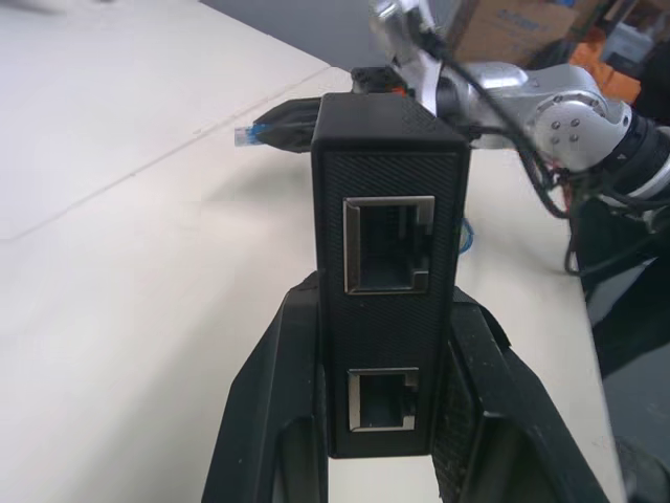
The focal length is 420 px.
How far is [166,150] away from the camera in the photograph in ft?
1.084

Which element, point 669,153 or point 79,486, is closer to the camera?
point 79,486

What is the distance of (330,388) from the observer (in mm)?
72

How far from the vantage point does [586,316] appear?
1.127 ft

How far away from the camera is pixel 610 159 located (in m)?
0.294

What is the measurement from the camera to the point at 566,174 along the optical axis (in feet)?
1.037

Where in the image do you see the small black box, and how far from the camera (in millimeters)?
[389, 263], 65 millimeters

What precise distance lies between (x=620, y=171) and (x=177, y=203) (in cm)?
32.0

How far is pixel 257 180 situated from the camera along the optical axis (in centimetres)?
33.7

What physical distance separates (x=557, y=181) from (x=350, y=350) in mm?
317

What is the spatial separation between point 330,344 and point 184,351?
16.8 centimetres

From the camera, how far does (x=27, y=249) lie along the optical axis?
9.03 inches

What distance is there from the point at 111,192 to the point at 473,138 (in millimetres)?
258

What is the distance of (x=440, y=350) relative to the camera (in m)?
0.068

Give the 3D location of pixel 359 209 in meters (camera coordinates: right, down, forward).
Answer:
(0.004, -0.007, 0.062)

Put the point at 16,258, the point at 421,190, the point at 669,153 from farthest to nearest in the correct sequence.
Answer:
1. the point at 669,153
2. the point at 16,258
3. the point at 421,190

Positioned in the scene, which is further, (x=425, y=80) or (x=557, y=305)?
(x=557, y=305)

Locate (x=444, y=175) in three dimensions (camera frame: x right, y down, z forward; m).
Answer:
(0.016, -0.011, 0.061)
